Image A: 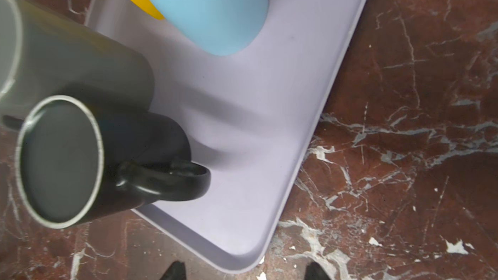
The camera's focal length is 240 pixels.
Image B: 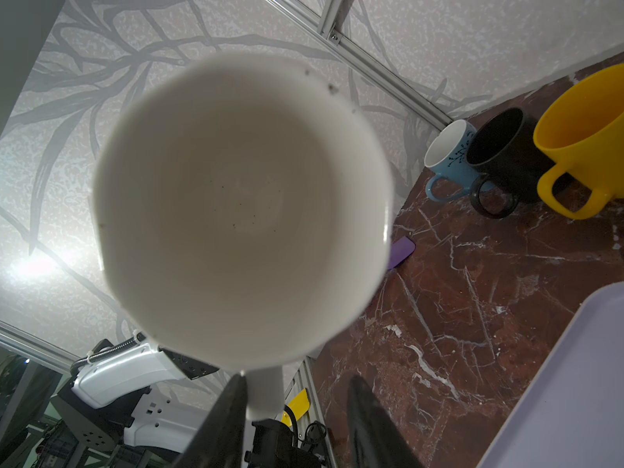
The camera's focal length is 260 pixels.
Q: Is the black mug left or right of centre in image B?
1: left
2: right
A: 2
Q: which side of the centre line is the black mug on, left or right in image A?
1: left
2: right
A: 1
